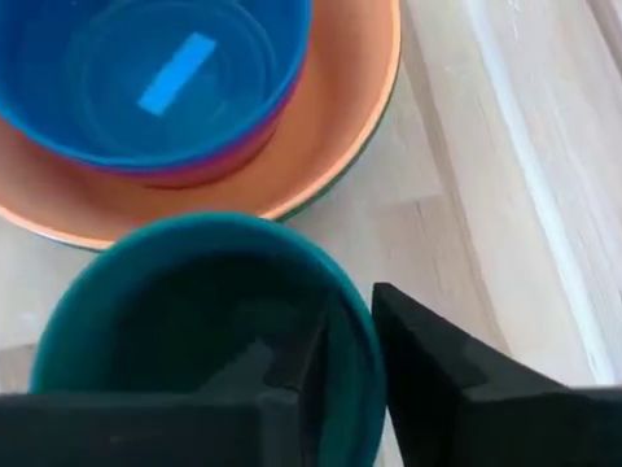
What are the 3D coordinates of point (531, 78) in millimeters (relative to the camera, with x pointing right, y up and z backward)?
(118, 83, -222)

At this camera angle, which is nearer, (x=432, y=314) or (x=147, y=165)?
(x=432, y=314)

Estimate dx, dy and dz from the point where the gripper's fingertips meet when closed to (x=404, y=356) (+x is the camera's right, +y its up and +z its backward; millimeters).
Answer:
(6, -5, 27)

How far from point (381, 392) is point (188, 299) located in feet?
0.258

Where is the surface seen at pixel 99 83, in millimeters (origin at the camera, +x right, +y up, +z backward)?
(-89, 63, -177)

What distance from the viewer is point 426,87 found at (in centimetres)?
21.8

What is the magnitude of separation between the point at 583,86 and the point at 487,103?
0.056 metres

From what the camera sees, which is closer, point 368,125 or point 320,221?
point 368,125

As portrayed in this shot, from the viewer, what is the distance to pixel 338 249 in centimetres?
19.8

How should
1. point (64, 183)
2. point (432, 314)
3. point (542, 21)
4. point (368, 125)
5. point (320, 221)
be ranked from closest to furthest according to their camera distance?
1. point (432, 314)
2. point (368, 125)
3. point (64, 183)
4. point (320, 221)
5. point (542, 21)

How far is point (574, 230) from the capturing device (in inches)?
8.14

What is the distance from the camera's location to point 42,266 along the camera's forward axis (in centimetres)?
19.0

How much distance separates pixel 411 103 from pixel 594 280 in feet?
0.414

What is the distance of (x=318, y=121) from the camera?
18.9 cm

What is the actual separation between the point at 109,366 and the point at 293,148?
11.5 cm

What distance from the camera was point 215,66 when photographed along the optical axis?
182 mm

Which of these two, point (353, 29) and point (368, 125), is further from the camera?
point (353, 29)

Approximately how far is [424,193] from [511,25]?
0.366ft

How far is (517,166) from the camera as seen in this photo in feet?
0.695

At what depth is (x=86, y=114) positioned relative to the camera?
0.172 metres

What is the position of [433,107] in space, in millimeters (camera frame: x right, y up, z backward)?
(63, 65, -216)

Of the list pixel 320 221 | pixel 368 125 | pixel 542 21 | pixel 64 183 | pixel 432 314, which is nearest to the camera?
pixel 432 314

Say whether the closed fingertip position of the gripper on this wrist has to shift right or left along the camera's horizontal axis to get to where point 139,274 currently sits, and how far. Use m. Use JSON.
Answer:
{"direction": "left", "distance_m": 0.063}

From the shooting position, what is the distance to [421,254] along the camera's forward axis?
0.200m

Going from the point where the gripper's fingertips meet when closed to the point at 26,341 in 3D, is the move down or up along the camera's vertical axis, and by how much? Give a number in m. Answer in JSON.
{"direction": "down", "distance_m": 0.028}

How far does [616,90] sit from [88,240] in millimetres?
265

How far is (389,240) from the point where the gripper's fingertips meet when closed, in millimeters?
96
